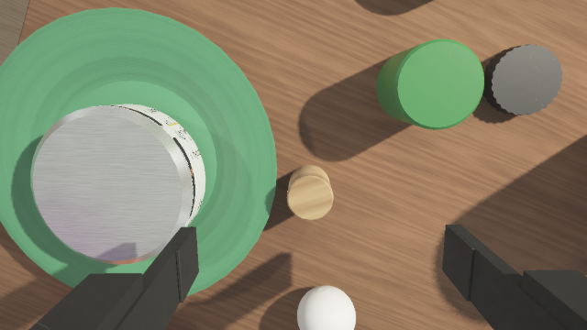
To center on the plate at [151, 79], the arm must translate left.
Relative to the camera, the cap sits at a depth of 20.4 cm.
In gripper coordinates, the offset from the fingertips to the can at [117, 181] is 10.0 cm left, 1.9 cm up and 3.7 cm forward.
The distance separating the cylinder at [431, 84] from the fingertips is 8.9 cm.
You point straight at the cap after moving 11.2 cm right and 7.0 cm up.
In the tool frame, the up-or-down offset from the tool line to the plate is 7.1 cm up.
